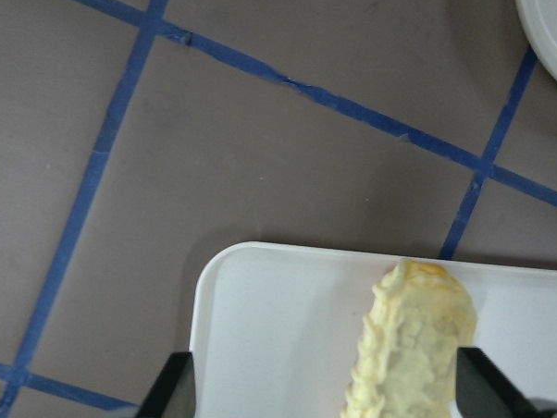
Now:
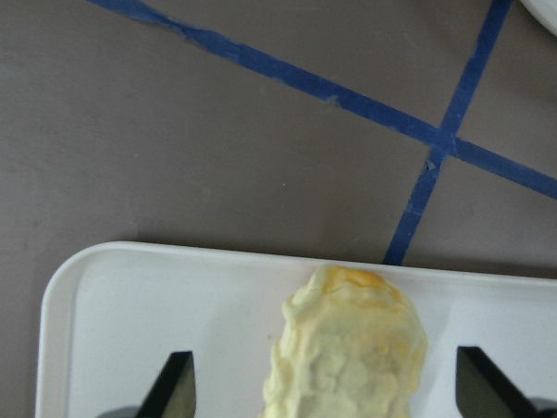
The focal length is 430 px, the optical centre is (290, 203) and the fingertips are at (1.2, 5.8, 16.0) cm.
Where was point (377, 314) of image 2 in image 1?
[444, 294]
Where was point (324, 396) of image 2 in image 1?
[406, 351]
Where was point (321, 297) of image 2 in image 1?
[404, 281]
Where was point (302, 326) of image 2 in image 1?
[390, 302]
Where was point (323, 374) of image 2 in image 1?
[406, 336]
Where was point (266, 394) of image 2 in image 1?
[362, 351]
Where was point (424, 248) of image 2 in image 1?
[469, 247]
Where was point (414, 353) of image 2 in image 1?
[469, 322]
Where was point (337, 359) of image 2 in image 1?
[416, 325]
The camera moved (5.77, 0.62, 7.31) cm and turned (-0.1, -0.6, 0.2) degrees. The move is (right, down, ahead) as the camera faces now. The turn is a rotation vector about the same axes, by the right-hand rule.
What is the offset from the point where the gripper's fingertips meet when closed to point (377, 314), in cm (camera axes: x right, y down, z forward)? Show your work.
Match in image 1: (444, 294)
Lens distortion: small
Corrected for the turn = (444, 294) rotated by (0.1, 0.6, -0.2) degrees = (449, 293)
Parallax in x = 449 - 377 = 72 px
Pixels from centre = 449 - 290 = 159 px
Depth = (focal length · move right - pixels from centre · move ahead) / parallax = (430 · 5.77 - 159 · 7.31) / 72 = (2481.1 - 1162.29) / 72 = 1318.81 / 72 = 18.3 cm
Right of the camera = (x - centre x) · depth / focal length = (377 - 290) · 18.3 / 430 = 3.7 cm
Down from the camera = (y - centre y) · depth / focal length = (314 - 203) · 18.3 / 430 = 4.7 cm
Offset = (right, down, depth) - fingertips = (3.7, 4.7, 18.3) - (1.2, 5.8, 16.0) = (2.5, -1.1, 2.3) cm
Between the fingers? no
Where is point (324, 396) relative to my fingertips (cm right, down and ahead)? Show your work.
Match in image 1: (406, 351)
Lens distortion: small
Corrected for the turn = (406, 351) rotated by (0.1, 0.6, -0.2) degrees = (411, 350)
Parallax in x = 411 - 324 = 87 px
Pixels from centre = 411 - 290 = 121 px
Depth = (focal length · move right - pixels from centre · move ahead) / parallax = (430 · 5.77 - 121 · 7.31) / 87 = (2481.1 - 884.51) / 87 = 1596.59 / 87 = 18.4 cm
Right of the camera = (x - centre x) · depth / focal length = (324 - 290) · 18.4 / 430 = 1.5 cm
Down from the camera = (y - centre y) · depth / focal length = (396 - 203) · 18.4 / 430 = 8.3 cm
Offset = (right, down, depth) - fingertips = (1.5, 8.3, 18.4) - (1.2, 5.8, 16.0) = (0.3, 2.5, 2.4) cm
Between the fingers? no
